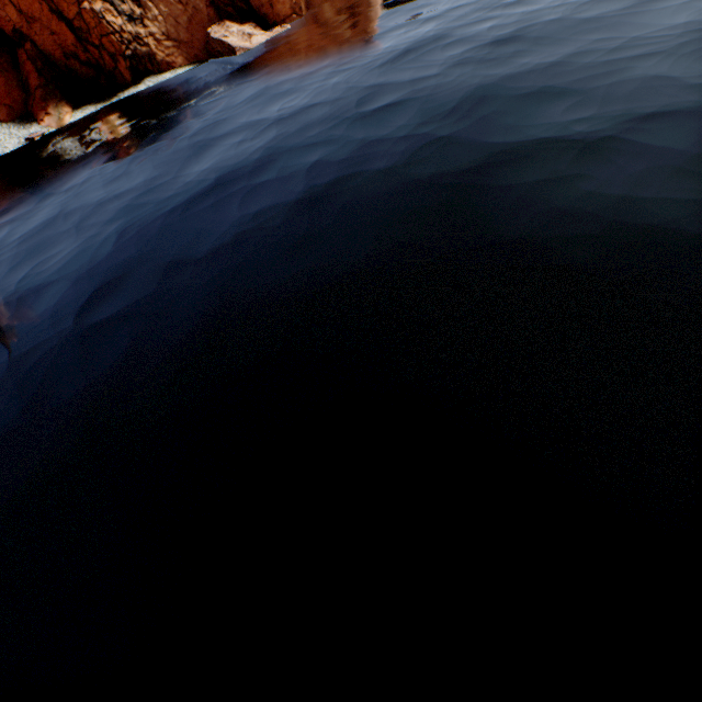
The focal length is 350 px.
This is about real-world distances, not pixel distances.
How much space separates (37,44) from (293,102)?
40.1 metres

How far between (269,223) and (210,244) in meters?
2.99

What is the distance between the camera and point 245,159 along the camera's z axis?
2183cm

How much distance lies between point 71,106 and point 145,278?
45.4 metres

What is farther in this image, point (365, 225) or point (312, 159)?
point (312, 159)

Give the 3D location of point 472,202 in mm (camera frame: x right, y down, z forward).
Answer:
(4756, -5832, 13773)

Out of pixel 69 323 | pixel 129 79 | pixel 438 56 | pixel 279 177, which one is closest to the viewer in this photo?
pixel 69 323

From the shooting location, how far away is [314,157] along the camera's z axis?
1964 cm

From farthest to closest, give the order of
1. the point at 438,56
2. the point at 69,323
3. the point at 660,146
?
1. the point at 438,56
2. the point at 69,323
3. the point at 660,146

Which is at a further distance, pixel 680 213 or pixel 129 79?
pixel 129 79

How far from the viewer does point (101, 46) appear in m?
42.2

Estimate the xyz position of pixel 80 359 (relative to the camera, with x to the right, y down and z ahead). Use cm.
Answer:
(-1042, 32, 1353)

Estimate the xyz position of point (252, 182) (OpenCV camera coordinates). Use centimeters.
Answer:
(-548, -941, 1961)

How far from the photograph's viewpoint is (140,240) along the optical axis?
1845cm

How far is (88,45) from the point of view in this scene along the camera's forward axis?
138 ft

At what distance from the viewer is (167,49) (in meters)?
44.5

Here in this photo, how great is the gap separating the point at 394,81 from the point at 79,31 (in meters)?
43.3

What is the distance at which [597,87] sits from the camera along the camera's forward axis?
55.7ft

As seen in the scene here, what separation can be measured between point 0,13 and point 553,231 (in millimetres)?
64466

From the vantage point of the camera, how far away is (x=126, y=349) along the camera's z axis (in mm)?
13234

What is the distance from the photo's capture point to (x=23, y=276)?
1914cm

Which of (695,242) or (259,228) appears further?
(259,228)

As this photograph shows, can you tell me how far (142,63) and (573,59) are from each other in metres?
50.1
